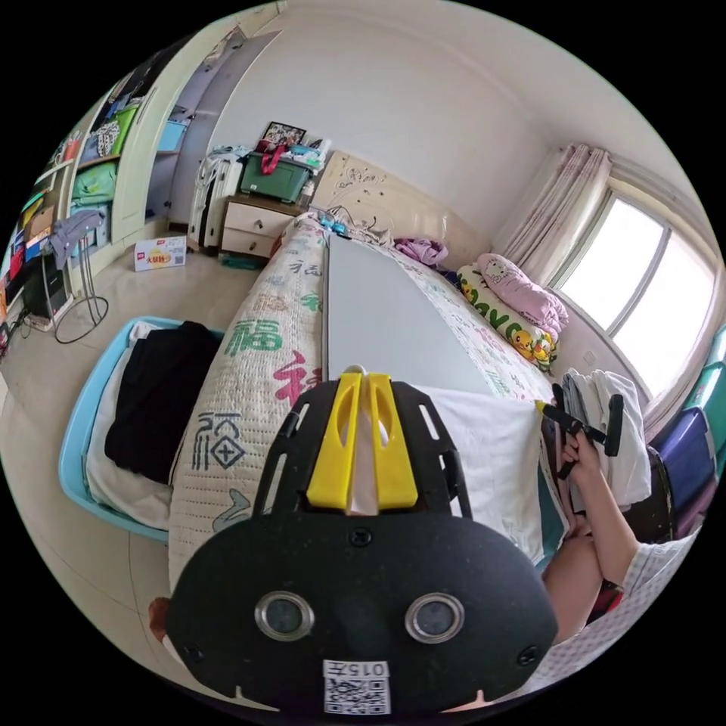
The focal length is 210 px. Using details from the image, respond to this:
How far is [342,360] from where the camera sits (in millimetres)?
331

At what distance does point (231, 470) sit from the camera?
0.167m

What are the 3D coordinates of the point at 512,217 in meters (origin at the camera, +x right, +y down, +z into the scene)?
(1.636, -1.681, 1.635)

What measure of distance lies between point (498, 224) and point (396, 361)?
2.591 meters

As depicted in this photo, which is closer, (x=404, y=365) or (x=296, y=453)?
(x=296, y=453)

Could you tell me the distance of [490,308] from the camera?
127.7 centimetres

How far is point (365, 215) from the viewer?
1.465 metres

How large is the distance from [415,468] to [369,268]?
0.842 m

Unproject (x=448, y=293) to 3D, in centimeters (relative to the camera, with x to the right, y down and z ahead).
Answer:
(53.2, -48.6, 124.4)

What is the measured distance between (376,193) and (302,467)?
2072mm

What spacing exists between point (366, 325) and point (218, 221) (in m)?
1.536

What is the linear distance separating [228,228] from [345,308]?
1343 millimetres

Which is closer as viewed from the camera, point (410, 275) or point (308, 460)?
point (308, 460)

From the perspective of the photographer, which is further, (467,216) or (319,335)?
(467,216)

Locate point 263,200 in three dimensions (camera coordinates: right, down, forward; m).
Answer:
(-0.714, -1.182, 1.102)

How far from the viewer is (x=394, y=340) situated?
448mm

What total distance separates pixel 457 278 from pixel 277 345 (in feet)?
5.841

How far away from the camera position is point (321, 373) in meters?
0.311

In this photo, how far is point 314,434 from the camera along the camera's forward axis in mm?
82

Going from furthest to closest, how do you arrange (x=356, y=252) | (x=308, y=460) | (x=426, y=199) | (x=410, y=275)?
(x=426, y=199)
(x=410, y=275)
(x=356, y=252)
(x=308, y=460)

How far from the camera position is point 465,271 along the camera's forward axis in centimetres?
156.0

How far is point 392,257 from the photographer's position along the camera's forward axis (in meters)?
1.270

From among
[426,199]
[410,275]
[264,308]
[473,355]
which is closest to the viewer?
[264,308]
